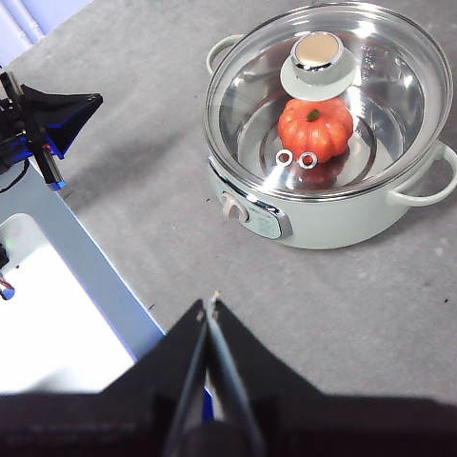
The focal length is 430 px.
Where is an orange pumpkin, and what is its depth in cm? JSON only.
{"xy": [318, 128], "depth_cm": 45.4}
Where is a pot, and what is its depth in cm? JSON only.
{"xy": [375, 61], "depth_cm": 47.5}
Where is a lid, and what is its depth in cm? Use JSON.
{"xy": [325, 73], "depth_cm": 38.6}
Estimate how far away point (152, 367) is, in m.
0.088
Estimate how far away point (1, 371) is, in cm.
52.8
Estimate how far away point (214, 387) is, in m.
0.112
